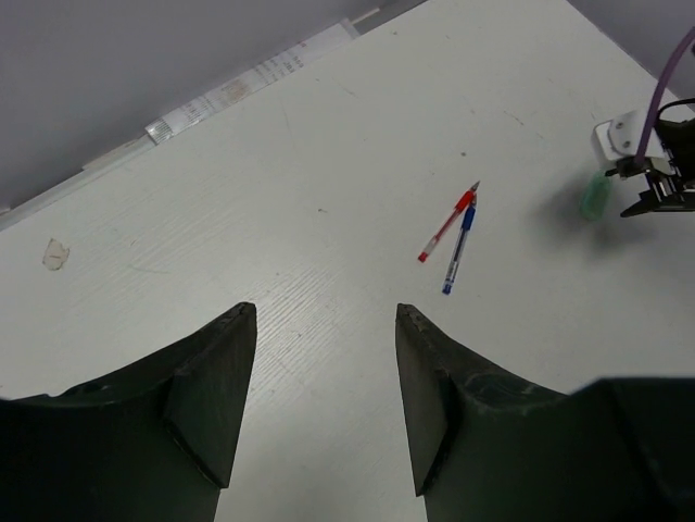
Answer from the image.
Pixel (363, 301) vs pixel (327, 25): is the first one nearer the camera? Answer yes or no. yes
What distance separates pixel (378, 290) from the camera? ~456 mm
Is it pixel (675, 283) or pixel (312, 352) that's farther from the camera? pixel (675, 283)
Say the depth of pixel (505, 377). ~82 mm
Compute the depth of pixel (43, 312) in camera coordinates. ~387 mm
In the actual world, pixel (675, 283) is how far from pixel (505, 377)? ~602 mm
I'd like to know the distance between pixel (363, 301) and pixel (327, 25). ~389 mm
